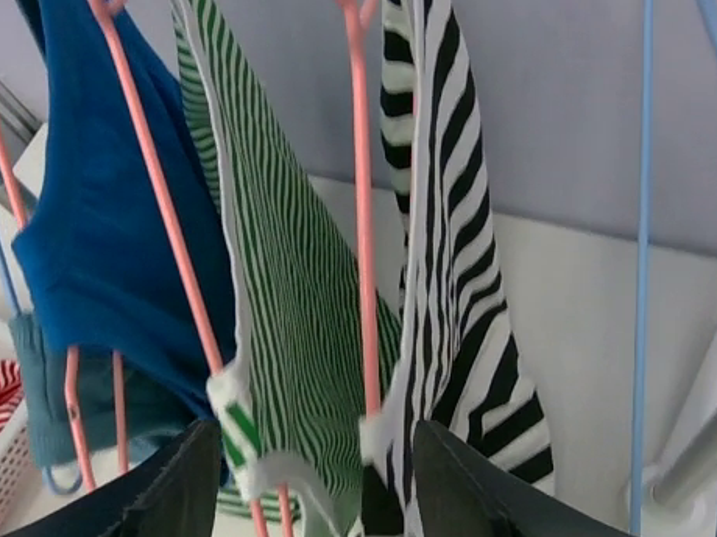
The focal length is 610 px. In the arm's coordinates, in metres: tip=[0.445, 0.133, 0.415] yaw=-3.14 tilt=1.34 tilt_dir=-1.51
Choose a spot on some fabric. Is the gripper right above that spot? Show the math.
Fabric: pixel (287, 399)
Where the gripper would land: (353, 478)
Offset right in the image ≈ -0.039 m
Offset up in the image ≈ 0.052 m
Image right, in the arm's axes = (cos(yaw), sin(yaw)) = (cos(-3.14), sin(-3.14)) = (-1.000, -0.002)
Image up, in the arm's axes = (-sin(yaw), cos(yaw)) = (0.002, -1.000)
Move = offset right × image right + offset up × image up = -0.039 × (-1.000, -0.002) + 0.052 × (0.002, -1.000) = (0.039, -0.052) m
Goal = tip + move = (0.445, 0.133) + (0.039, -0.052) = (0.484, 0.081) m
Length of the move = √(0.039² + (-0.052)²) = 0.065 m
Lined up (within 0.02 m)? 0.065 ≥ 0.02, so no
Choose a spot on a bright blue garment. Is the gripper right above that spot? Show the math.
Bright blue garment: pixel (92, 251)
Where the gripper would land: (353, 478)
Offset right in the image ≈ -0.125 m
Offset up in the image ≈ 0.122 m
Image right, in the arm's axes = (cos(yaw), sin(yaw)) = (cos(-3.14), sin(-3.14)) = (-1.000, -0.002)
Image up, in the arm's axes = (-sin(yaw), cos(yaw)) = (0.002, -1.000)
Move = offset right × image right + offset up × image up = -0.125 × (-1.000, -0.002) + 0.122 × (0.002, -1.000) = (0.125, -0.122) m
Goal = tip + move = (0.445, 0.133) + (0.125, -0.122) = (0.570, 0.011) m
Length of the move = √(0.125² + (-0.122)²) = 0.175 m
Lined up (within 0.02 m)? 0.175 ≥ 0.02, so no
